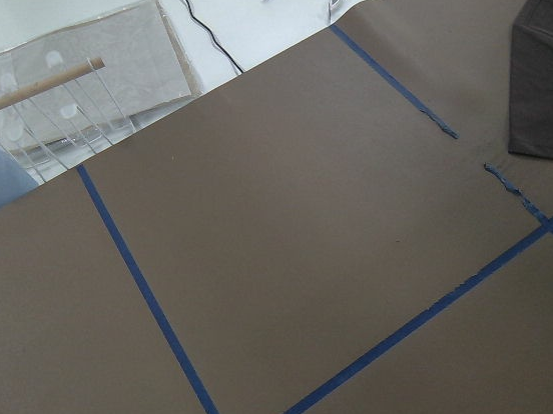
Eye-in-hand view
> From the camera's point of view, is the surface at [57, 263] more than 1000 mm away? Answer in JSON.
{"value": false}
> is the surface at [417, 32] closer than 900 mm to the camera
Answer in JSON.
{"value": true}
> Distance of the surface at [270, 100] from the lens in mm? No need to be exact. Answer in JSON.
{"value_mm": 626}
> What distance is the surface at [161, 161] from the camera at in mm? No need to be exact. Answer in JSON.
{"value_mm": 598}
> Report the depth value at the surface at [84, 403]. (Unit: mm) No need to be exact. Answer in JSON.
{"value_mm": 465}
> Depth reading at the surface at [233, 245] in mm? No need to be exact. Answer in JSON.
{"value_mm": 531}
> Check: the surface at [284, 211] nearer than 850 mm to camera? Answer in JSON.
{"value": true}
> What is the true 3D distance from the surface at [233, 245] to the surface at [417, 32] in mm? No need to be exact. Answer in JSON.
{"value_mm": 401}
